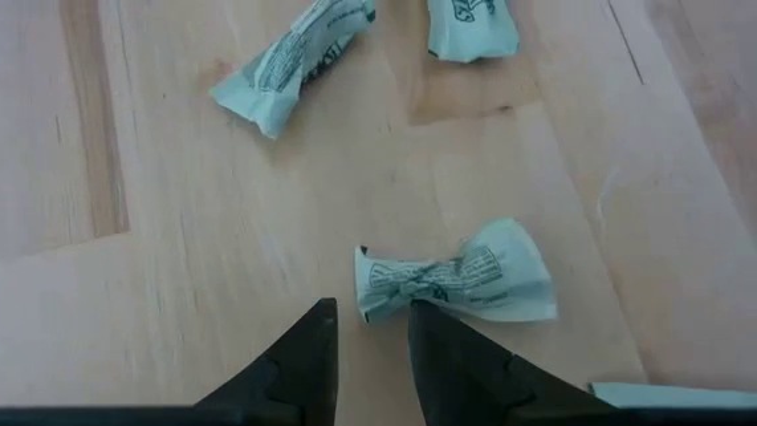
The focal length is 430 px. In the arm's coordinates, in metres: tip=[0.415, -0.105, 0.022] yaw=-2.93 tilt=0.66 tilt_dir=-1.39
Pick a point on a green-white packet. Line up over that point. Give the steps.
Green-white packet: pixel (489, 284)
Where the gripper would land: (374, 320)
Error right in the image ≈ 0.029 m
Error up in the image ≈ 0.008 m
Image right, in the arm's axes = (cos(yaw), sin(yaw)) = (cos(-2.93), sin(-2.93)) = (-0.978, -0.210)
Image up, in the arm's axes = (-sin(yaw), cos(yaw)) = (0.210, -0.978)
Move = error right × image right + error up × image up = 0.029 × (-0.978, -0.210) + 0.008 × (0.210, -0.978) = (-0.027, -0.014) m
New position = tip + move = (0.415, -0.105) + (-0.027, -0.014) = (0.388, -0.119) m
Length of the move = √((-0.027)² + (-0.014)²) = 0.030 m
Lined up before the move (within 0.02 m)? 0.030 ≥ 0.02, so no
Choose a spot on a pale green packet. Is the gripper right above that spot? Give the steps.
Pale green packet: pixel (472, 25)
Where the gripper would land: (374, 320)
Error right in the image ≈ 0.032 m
Error up in the image ≈ 0.090 m
Image right, in the arm's axes = (cos(yaw), sin(yaw)) = (cos(-2.93), sin(-2.93)) = (-0.978, -0.210)
Image up, in the arm's axes = (-sin(yaw), cos(yaw)) = (0.210, -0.978)
Move = error right × image right + error up × image up = 0.032 × (-0.978, -0.210) + 0.090 × (0.210, -0.978) = (-0.012, -0.095) m
New position = tip + move = (0.415, -0.105) + (-0.012, -0.095) = (0.403, -0.200) m
Length of the move = √((-0.012)² + (-0.095)²) = 0.096 m
Lined up (within 0.02 m)? 0.096 ≥ 0.02, so no
